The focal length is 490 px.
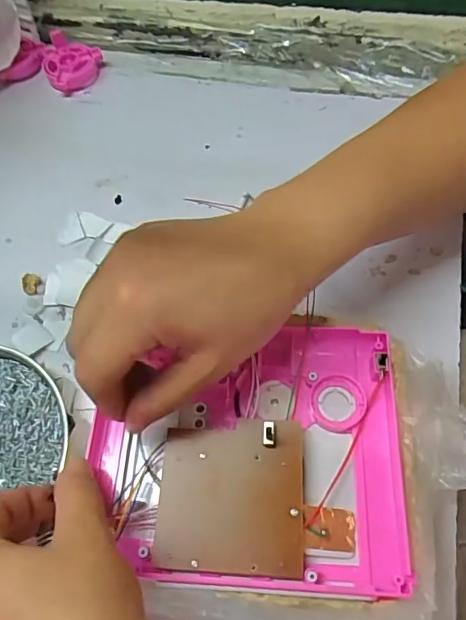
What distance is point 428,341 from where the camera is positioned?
320 mm

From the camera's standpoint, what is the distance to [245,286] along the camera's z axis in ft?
0.684

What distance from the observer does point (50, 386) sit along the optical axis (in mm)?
299

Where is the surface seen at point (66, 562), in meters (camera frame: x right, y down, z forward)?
(-0.061, 0.092, 0.179)

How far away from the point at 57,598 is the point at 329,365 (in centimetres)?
17.7

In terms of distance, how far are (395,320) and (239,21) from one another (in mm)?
332

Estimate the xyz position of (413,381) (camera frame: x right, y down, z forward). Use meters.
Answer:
(0.102, 0.040, 0.275)

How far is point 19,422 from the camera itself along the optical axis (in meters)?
0.293

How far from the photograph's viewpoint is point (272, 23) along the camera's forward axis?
1.524ft

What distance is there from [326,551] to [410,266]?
203mm

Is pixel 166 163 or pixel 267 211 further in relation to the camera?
pixel 166 163

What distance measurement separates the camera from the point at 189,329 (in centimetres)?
20.2

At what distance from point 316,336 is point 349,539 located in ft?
0.355

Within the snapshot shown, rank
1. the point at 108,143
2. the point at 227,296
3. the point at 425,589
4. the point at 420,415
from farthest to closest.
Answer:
the point at 108,143 → the point at 420,415 → the point at 425,589 → the point at 227,296

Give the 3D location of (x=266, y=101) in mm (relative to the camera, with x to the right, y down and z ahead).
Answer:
(30, -188, 438)

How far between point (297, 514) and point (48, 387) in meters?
0.165

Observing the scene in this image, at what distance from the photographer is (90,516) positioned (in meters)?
0.204

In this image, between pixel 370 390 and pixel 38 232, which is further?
pixel 38 232

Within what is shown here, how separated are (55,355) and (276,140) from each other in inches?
10.24

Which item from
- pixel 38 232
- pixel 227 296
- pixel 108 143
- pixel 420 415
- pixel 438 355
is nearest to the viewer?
pixel 227 296

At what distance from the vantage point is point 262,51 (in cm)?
46.4

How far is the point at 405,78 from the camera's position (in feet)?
1.429
